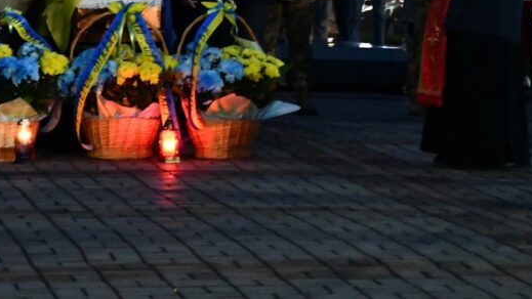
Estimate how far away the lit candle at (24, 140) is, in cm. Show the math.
Opposite edges: (24, 119), (22, 162)
Actual size ≈ 23.4 cm
Apparent size = sqrt((24 - 22)^2 + (162 - 119)^2) = 43 px
Focal length ≈ 2130 px
Distance = focal length * actual size / apparent size = 2130 * 23.4 / 43 = 1159.1 cm
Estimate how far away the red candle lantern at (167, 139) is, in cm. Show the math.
Opposite edges: (169, 120), (169, 163)
Actual size ≈ 23.0 cm
Apparent size = 163 - 120 = 43 px
Distance = focal length * actual size / apparent size = 2130 * 23.0 / 43 = 1139.3 cm
